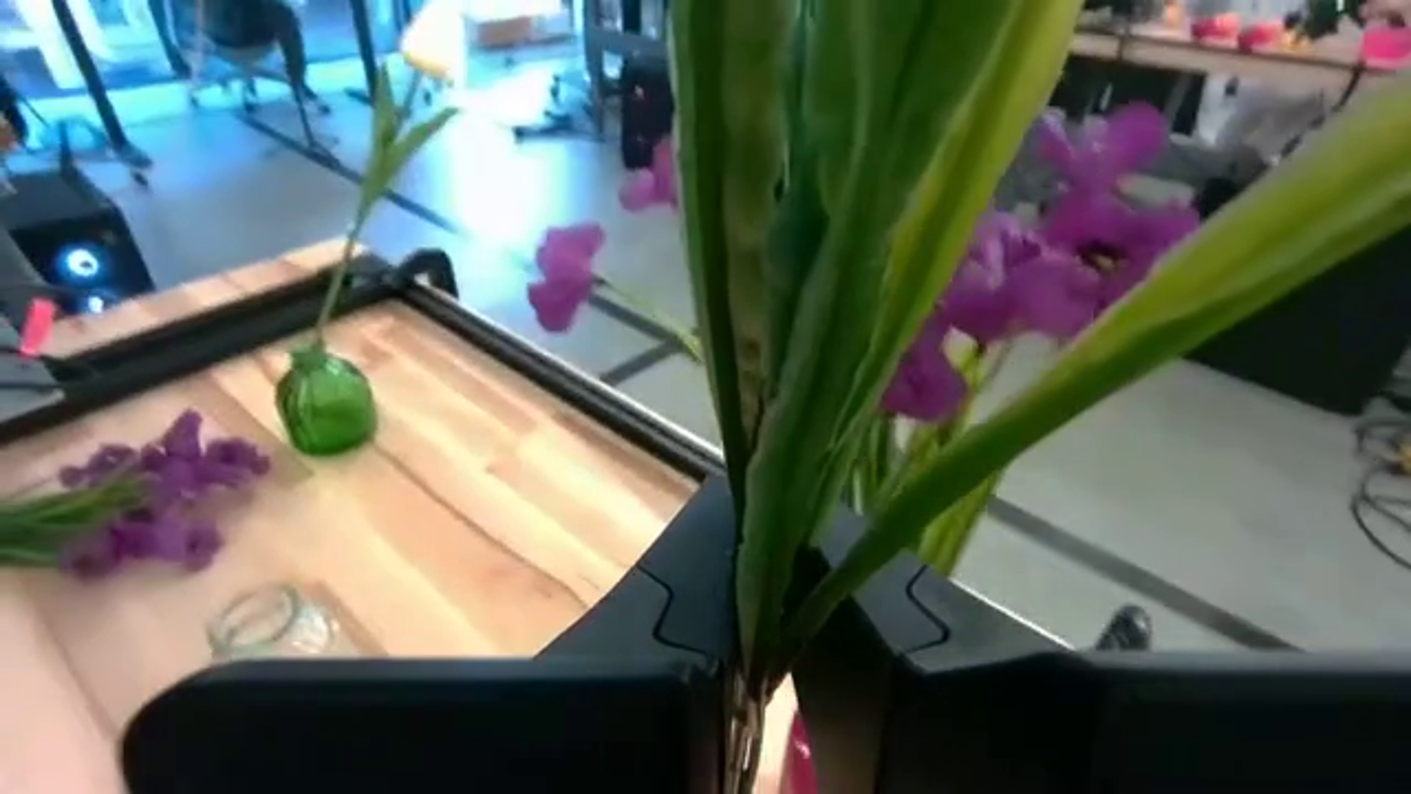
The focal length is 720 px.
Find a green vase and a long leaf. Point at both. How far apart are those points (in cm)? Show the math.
Green vase: pixel (325, 404), depth ≈ 53.0 cm
Long leaf: pixel (1330, 201), depth ≈ 5.6 cm
Gap across the image ≈ 33.1 cm
Depth gap = 53.0 − 5.6 = 47.4 cm
Straight-line distance = √(gap across the image² + depth gap²) = √(33.1² + 47.4²) = 57.8 cm
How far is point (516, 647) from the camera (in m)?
0.415
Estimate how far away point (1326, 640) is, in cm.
143.7
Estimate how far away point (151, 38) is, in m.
3.710
